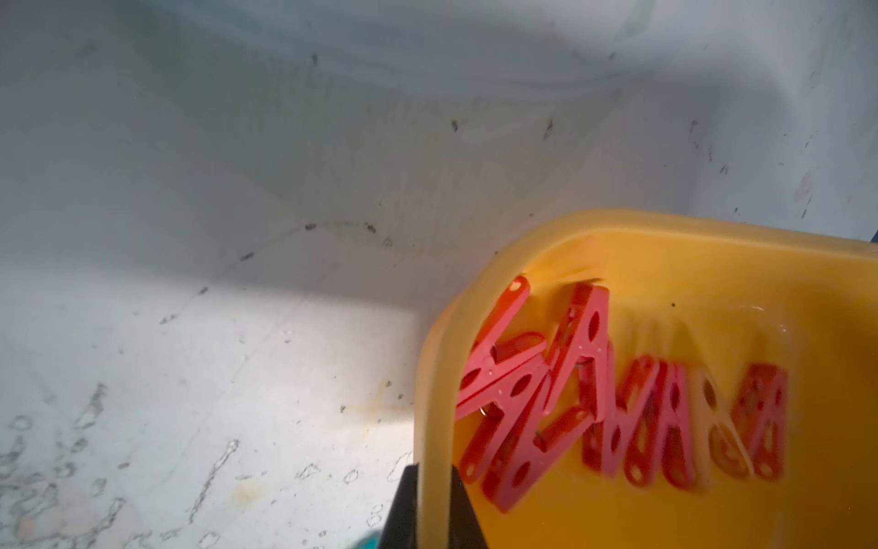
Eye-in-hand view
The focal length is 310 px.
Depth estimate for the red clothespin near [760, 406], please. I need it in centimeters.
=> 16.9 centimeters.
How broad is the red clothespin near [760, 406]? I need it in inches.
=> 1.1 inches.
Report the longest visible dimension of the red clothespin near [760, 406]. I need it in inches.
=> 2.3 inches.
